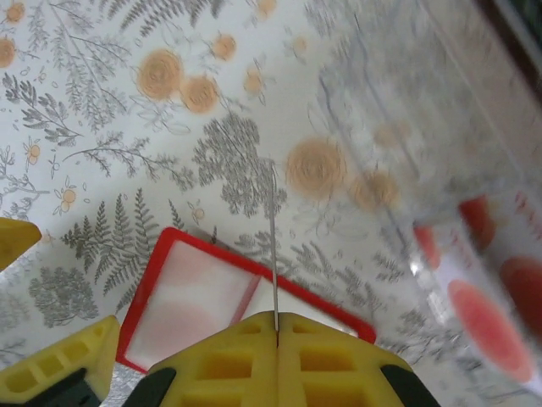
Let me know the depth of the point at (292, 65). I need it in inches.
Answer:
9.2
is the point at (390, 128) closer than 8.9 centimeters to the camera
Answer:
no
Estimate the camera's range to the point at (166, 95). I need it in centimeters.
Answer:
25.9
